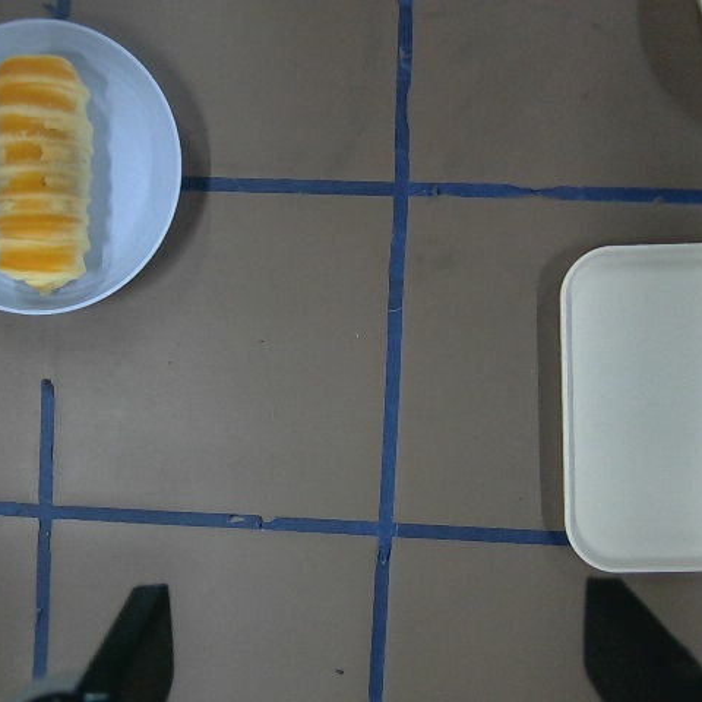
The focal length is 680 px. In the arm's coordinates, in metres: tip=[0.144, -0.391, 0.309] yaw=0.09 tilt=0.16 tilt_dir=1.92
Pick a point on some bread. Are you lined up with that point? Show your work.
Bread: at (38, 145)
Spot straight below the gripper: (362, 453)
Gap right in the image ≈ -0.204 m
Gap up in the image ≈ 0.206 m
Image right, in the arm's axes = (cos(yaw), sin(yaw)) = (cos(0.09), sin(0.09)) = (0.996, 0.090)
Image up, in the arm's axes = (-sin(yaw), cos(yaw)) = (-0.090, 0.996)
Move = gap right × image right + gap up × image up = -0.204 × (0.996, 0.090) + 0.206 × (-0.090, 0.996) = (-0.222, 0.187) m
Goal = tip + move = (0.144, -0.391) + (-0.222, 0.187) = (-0.078, -0.204) m
Length of the move = √((-0.222)² + 0.187²) = 0.290 m
Lined up (within 0.02 m)? 0.290 ≥ 0.02, so no
